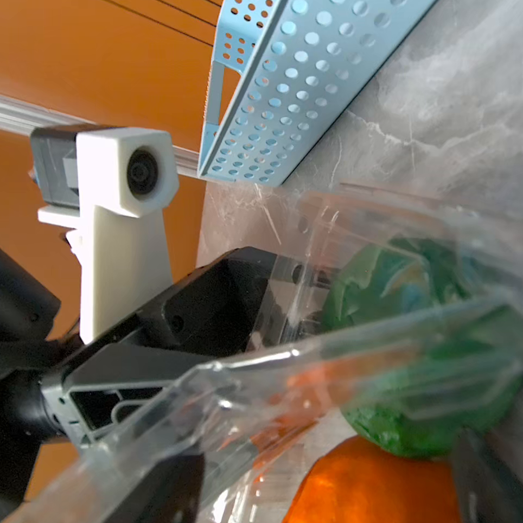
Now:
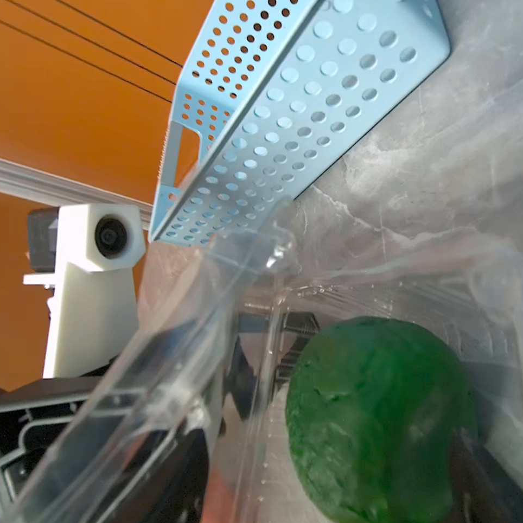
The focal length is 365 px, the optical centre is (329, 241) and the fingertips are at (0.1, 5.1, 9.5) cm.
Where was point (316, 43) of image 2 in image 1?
out of view
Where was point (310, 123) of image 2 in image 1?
[338, 37]
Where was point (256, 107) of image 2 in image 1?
[282, 22]
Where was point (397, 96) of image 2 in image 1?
out of view
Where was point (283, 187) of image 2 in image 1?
[317, 113]
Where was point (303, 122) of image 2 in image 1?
[330, 37]
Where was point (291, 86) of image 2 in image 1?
out of view
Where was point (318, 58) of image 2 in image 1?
out of view
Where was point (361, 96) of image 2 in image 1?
[389, 1]
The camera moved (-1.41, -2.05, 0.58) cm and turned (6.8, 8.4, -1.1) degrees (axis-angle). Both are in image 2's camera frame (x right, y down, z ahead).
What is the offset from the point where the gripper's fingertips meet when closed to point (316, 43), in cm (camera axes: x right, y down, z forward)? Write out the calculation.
Match in image 1: out of view, so can't triangulate
Estimated depth: about 18.4 cm
Right of the camera: about -0.7 cm
Down from the camera: about -9.3 cm
From the fingertips = (right, down, depth) - fingertips = (-0.7, -9.3, 18.4) - (0.1, 5.1, 9.5) = (-0.8, -14.4, 8.9) cm
Between the fingers? no
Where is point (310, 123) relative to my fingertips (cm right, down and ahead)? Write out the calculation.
Match in image 1: (338, 37)
Lens distortion: small, but non-square pixels can throw off triangulation
Estimated depth: about 22.9 cm
Right of the camera: about -1.2 cm
Down from the camera: about -6.9 cm
From the fingertips = (right, down, depth) - fingertips = (-1.2, -6.9, 22.9) - (0.1, 5.1, 9.5) = (-1.3, -12.0, 13.4) cm
Between the fingers? no
